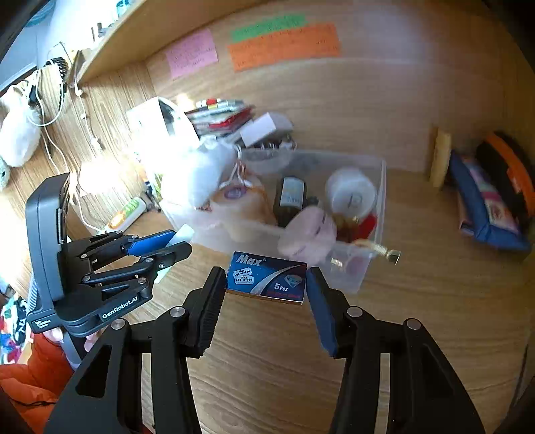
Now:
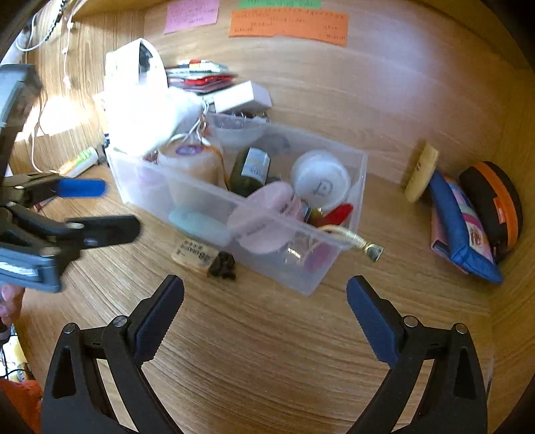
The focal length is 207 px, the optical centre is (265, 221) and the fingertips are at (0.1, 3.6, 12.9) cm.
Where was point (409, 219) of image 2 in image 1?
[436, 206]
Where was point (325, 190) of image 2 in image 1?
[356, 202]
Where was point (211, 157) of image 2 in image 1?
[256, 197]
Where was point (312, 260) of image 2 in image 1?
[352, 266]
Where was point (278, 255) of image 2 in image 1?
[324, 266]
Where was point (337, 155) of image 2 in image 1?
[360, 168]
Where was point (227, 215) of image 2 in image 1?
[277, 244]
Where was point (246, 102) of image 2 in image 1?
[271, 133]
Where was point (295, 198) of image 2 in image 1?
[326, 219]
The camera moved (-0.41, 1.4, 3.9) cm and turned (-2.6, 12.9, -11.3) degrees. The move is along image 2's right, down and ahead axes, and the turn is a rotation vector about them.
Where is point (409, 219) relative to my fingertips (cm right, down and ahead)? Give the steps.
Match in image 1: (436, 206)
Lens distortion: too large to triangulate
Estimated depth ≈ 24.6 cm
Right of the camera ≈ 20.7 cm
Down from the camera ≈ -0.4 cm
From the fingertips = (right, down, depth) - fingertips = (20.7, -0.4, 24.6) - (0.1, 3.6, 12.9) = (20.6, -4.0, 11.7) cm
Between the fingers? no
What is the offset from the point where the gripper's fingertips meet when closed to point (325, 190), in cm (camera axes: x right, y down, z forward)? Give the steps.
Match in image 1: (356, 202)
Lens distortion: too large to triangulate
Estimated depth ≈ 21.2 cm
Right of the camera ≈ 6.4 cm
Down from the camera ≈ -3.3 cm
From the fingertips = (right, down, depth) - fingertips = (6.4, -3.3, 21.2) - (0.1, 3.6, 12.9) = (6.3, -6.9, 8.3) cm
Between the fingers? no
